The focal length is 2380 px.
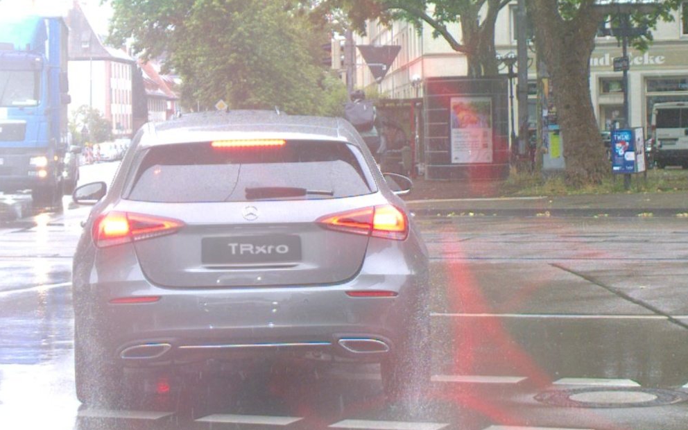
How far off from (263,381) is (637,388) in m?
2.29

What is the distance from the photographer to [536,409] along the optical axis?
11187 mm

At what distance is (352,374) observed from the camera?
11272mm

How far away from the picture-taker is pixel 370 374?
11.5m

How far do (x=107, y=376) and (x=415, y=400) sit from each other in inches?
56.5

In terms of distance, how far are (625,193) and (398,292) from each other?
110 ft

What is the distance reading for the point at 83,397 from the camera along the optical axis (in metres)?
11.0

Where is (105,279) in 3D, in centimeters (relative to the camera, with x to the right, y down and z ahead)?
(-111, 30, 1104)

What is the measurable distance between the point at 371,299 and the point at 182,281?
0.90 meters

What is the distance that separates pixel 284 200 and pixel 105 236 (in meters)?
0.85

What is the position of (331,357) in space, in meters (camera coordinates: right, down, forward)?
(-0.06, 0.66, 11.06)

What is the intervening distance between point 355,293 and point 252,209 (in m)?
0.62

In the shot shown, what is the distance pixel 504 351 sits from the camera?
11067mm

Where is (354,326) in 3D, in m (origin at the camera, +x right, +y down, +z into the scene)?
(0.05, 0.51, 11.02)

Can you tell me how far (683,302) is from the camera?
17.5m

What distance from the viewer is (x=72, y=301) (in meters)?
11.0

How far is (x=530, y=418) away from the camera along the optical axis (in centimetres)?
1104

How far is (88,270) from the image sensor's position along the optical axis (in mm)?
11013
